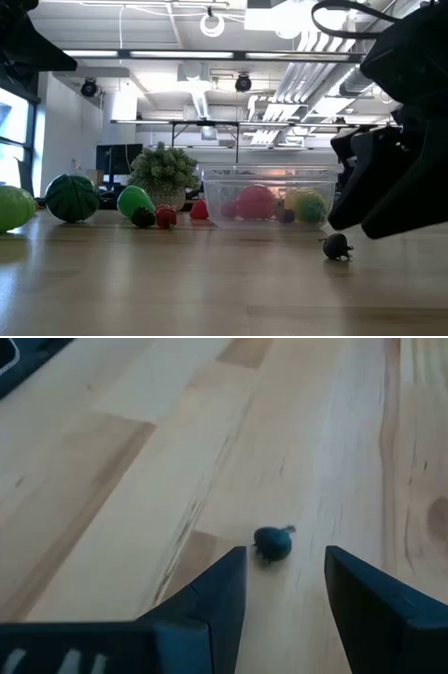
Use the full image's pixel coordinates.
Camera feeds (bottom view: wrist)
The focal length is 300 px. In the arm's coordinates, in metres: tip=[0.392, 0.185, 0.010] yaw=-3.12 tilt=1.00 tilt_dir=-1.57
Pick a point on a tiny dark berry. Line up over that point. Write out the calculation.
Tiny dark berry: at (272, 543)
Spot straight below the gripper: (286, 576)
Offset right in the picture ≈ -0.006 m
Offset up in the picture ≈ 0.009 m
Picture right, in the arm's axes = (cos(yaw), sin(yaw)) = (cos(-3.12), sin(-3.12)) = (-1.000, -0.022)
Picture up, in the arm's axes = (-sin(yaw), cos(yaw)) = (0.022, -1.000)
Move = offset right × picture right + offset up × picture up = -0.006 × (-1.000, -0.022) + 0.009 × (0.022, -1.000) = (0.006, -0.009) m
Target = tip + move = (0.392, 0.185) + (0.006, -0.009) = (0.398, 0.176) m
Length of the move = √(0.006² + (-0.009)²) = 0.011 m
Lined up to begin with (within 0.02 m)? 0.011 < 0.02, so yes
